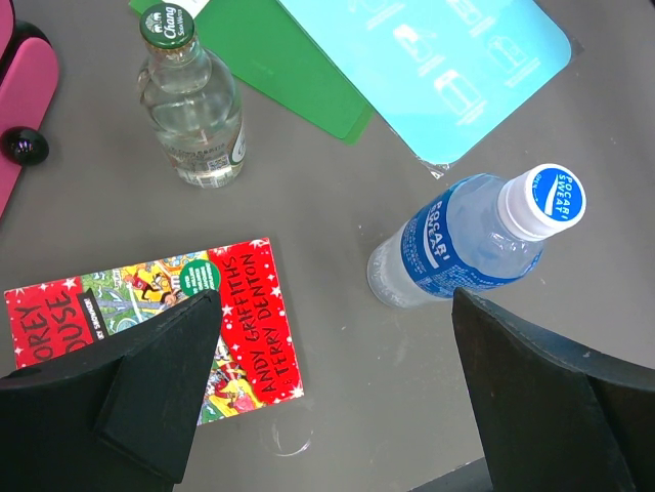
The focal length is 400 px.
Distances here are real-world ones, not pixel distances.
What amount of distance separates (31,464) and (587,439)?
91 mm

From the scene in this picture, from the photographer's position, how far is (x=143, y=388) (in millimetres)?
92

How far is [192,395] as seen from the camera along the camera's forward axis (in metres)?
0.121

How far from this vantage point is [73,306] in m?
0.298

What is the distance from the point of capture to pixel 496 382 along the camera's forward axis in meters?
0.106

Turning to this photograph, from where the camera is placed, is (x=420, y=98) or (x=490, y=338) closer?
(x=490, y=338)

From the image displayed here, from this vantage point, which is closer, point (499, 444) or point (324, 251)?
point (499, 444)

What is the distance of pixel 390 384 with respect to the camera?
0.344 metres

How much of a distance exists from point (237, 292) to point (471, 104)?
11.99 inches

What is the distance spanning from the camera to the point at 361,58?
0.407 metres

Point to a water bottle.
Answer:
[481,241]

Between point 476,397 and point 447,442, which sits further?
point 447,442

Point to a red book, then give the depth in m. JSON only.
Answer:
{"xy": [249, 326], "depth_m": 0.316}

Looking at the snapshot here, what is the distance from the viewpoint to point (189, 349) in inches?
4.70

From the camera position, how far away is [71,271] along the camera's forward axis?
32.4cm

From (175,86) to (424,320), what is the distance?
0.885ft

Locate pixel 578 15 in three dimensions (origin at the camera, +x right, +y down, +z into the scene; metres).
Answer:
(0.292, -0.274, 0.469)

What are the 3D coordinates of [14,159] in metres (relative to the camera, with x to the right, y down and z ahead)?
(-0.242, -0.067, 0.301)

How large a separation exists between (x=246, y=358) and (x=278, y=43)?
30.1 cm
